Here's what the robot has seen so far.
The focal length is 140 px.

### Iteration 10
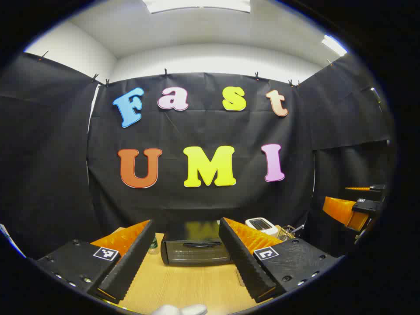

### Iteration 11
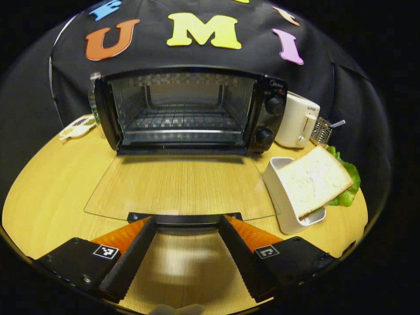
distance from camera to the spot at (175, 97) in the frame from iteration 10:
896 millimeters
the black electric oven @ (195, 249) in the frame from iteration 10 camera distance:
405 millimeters
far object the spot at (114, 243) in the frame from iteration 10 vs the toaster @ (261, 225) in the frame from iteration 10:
the toaster @ (261, 225) in the frame from iteration 10
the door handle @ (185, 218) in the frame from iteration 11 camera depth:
142 millimeters
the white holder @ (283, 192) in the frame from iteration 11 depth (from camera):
172 millimeters
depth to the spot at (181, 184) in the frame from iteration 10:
816 millimeters
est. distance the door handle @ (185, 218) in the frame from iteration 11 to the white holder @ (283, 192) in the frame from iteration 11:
136 millimeters
